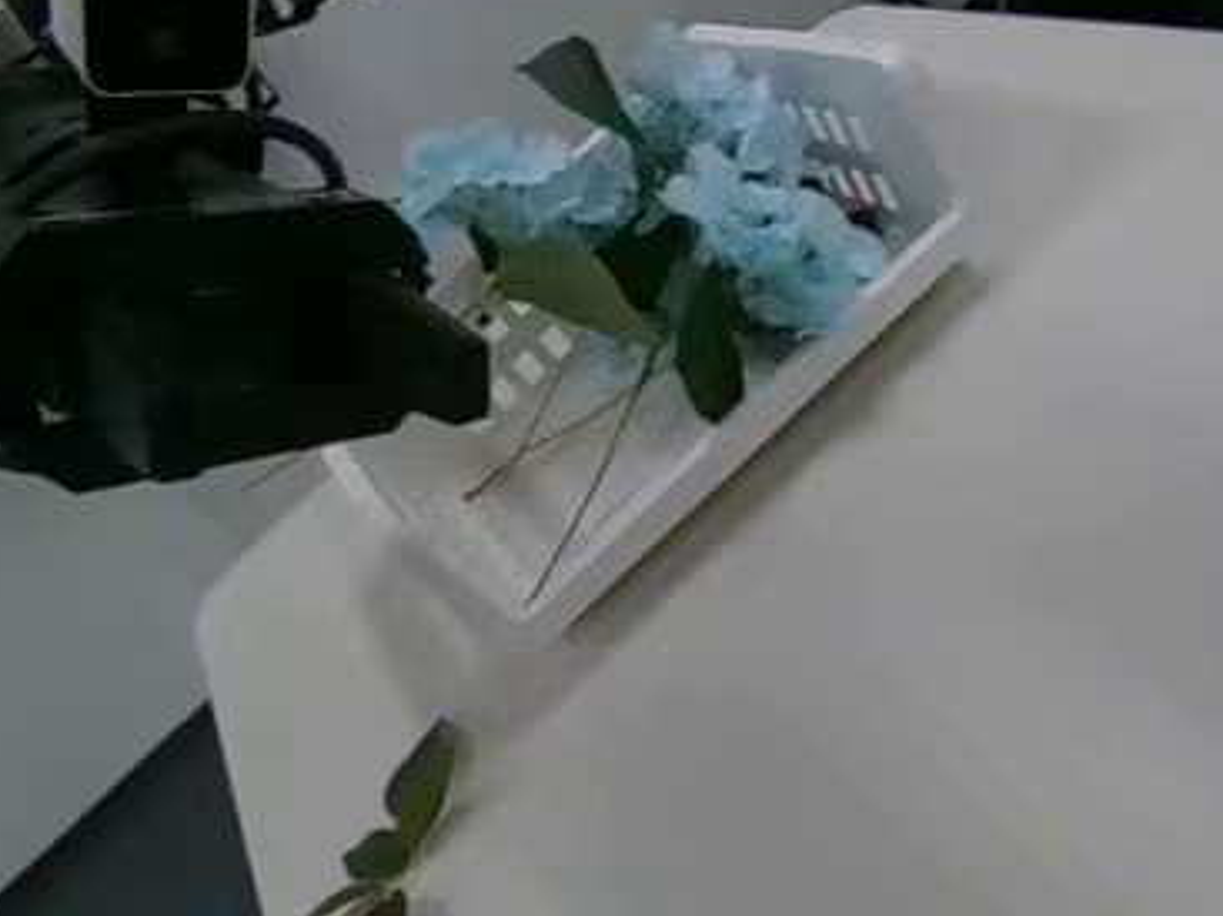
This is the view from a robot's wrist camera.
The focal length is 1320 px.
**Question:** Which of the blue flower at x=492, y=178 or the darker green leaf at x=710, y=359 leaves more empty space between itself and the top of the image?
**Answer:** the darker green leaf

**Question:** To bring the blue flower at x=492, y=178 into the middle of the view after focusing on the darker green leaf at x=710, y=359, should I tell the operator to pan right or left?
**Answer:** left

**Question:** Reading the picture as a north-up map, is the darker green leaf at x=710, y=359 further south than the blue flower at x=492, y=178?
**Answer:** yes

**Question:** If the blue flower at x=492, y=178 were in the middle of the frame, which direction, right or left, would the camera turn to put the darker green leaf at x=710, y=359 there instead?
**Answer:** right

